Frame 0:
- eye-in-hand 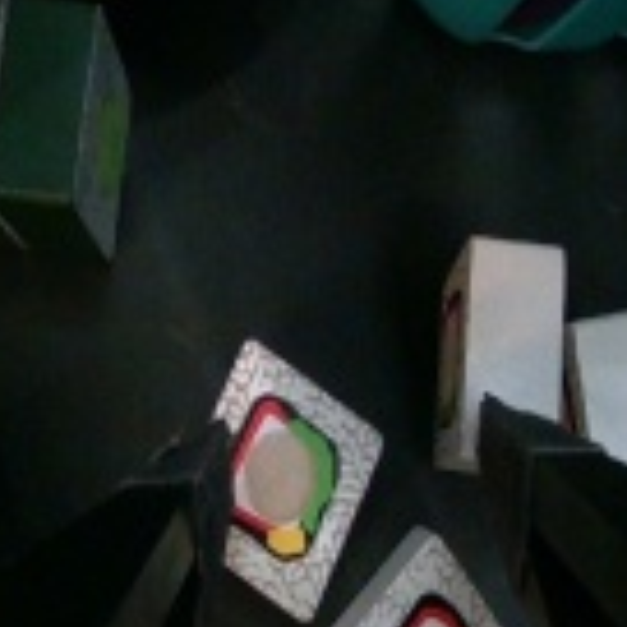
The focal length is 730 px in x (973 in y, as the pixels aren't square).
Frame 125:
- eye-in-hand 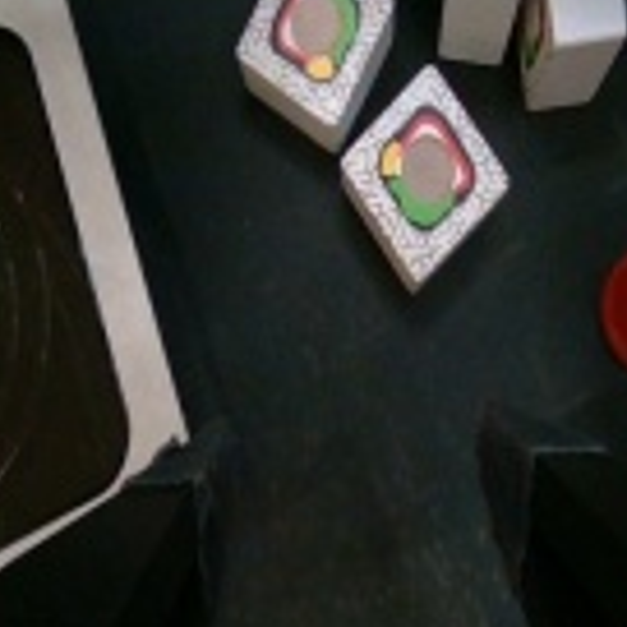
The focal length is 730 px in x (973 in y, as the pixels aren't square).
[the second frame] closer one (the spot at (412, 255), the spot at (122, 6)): The spot at (412, 255)
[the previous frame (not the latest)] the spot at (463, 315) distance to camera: 0.166 meters
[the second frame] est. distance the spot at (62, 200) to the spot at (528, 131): 0.150 meters
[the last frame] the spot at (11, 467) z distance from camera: 0.212 meters
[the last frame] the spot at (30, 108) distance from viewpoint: 0.225 meters
